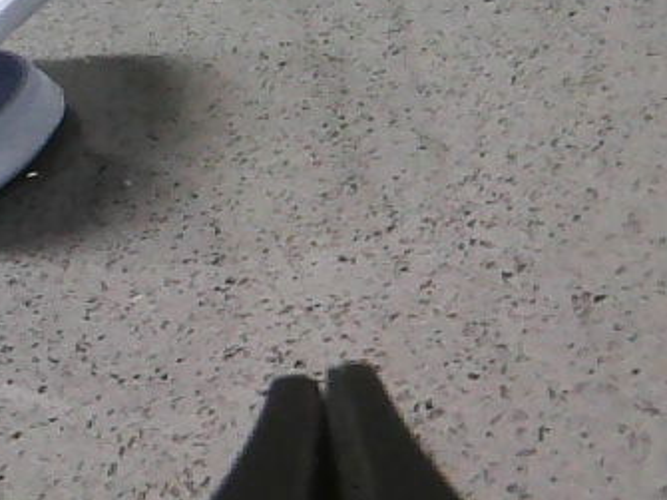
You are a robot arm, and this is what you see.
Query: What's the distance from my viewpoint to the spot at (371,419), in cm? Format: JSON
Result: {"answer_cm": 10.0}
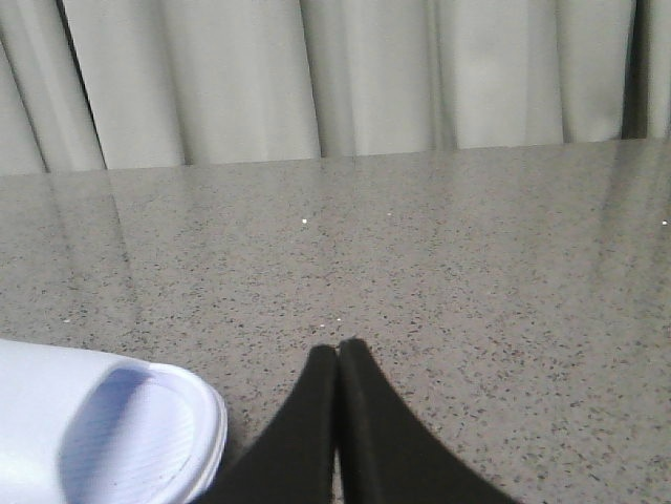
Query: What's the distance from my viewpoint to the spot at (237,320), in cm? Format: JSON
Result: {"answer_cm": 30.3}
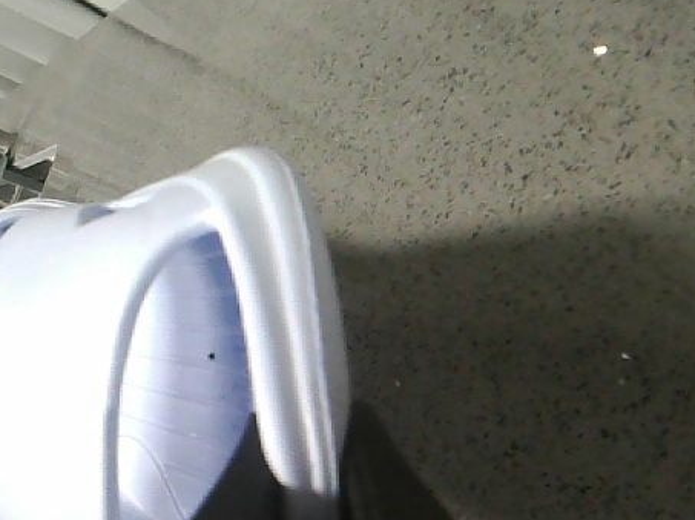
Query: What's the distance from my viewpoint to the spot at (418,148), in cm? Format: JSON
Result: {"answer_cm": 34.2}
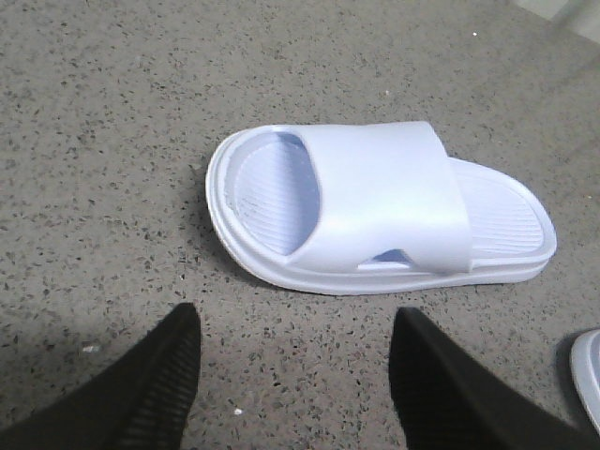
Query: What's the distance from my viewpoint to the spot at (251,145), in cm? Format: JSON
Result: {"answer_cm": 22.8}
